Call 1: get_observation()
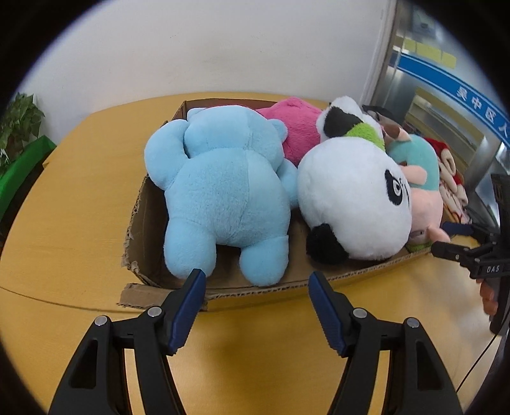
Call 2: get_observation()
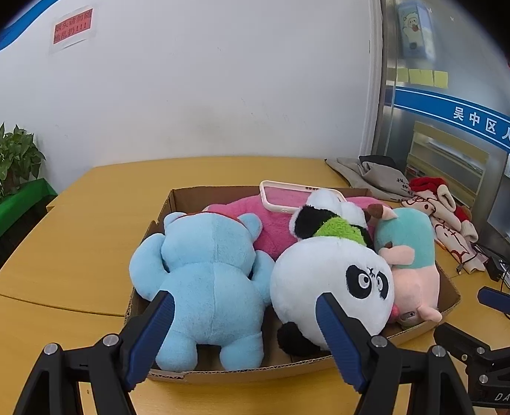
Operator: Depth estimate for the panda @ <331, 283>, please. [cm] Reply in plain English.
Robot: The z-distance from the camera to the panda @ <331, 283> is 19.6cm.
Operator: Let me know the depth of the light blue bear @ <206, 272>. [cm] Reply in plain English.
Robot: The camera's distance to the light blue bear @ <206, 272> comes out to 22.7cm.
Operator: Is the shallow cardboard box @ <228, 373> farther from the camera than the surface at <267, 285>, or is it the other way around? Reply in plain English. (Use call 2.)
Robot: Given the shallow cardboard box @ <228, 373> and the surface at <267, 285>, the farther one from the lens is the surface at <267, 285>.
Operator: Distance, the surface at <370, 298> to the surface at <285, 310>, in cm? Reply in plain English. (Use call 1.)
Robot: As the crow flies, the surface at <370, 298> to the surface at <285, 310> is 11.0cm.
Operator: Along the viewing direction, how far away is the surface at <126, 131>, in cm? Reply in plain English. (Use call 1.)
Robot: The estimated depth of the surface at <126, 131> from the camera is 38.7cm.
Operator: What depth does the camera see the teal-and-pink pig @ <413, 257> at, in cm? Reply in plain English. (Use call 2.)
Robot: The z-distance from the camera to the teal-and-pink pig @ <413, 257> is 24.4cm.
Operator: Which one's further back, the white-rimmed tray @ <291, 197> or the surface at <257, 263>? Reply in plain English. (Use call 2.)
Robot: Between the white-rimmed tray @ <291, 197> and the surface at <257, 263>, the greater distance from the camera belongs to the white-rimmed tray @ <291, 197>.
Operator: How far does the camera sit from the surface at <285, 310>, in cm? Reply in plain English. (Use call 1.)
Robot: From the look of it, the surface at <285, 310> is 18.4cm from the camera.
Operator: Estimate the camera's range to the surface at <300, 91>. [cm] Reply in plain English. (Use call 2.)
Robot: The estimated depth of the surface at <300, 91> from the camera is 88.7cm.
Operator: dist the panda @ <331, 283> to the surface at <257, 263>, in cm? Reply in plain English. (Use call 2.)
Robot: The Euclidean distance from the panda @ <331, 283> to the surface at <257, 263> measures 11.0cm.
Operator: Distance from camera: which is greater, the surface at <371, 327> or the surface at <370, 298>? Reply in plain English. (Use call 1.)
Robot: Given the surface at <371, 327> and the surface at <370, 298>, the farther one from the lens is the surface at <370, 298>.
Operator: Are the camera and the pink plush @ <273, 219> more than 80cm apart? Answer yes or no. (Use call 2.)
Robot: no
